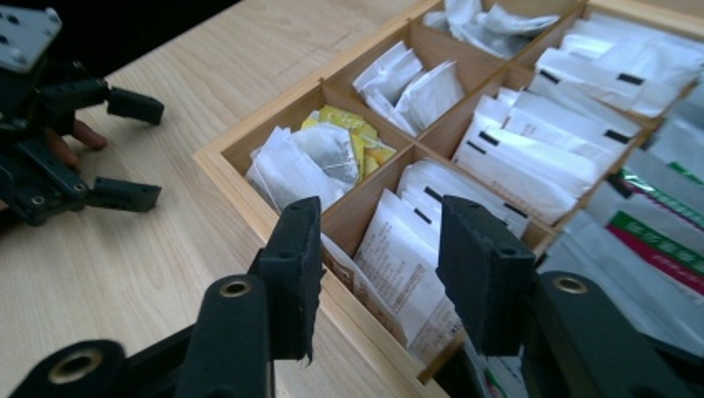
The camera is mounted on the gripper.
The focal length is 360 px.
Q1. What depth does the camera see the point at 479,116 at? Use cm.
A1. 18.0 cm

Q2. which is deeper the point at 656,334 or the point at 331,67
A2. the point at 331,67

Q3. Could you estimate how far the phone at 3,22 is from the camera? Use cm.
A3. not in frame

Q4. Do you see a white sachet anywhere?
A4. yes

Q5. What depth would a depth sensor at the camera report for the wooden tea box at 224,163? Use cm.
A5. 17.6 cm

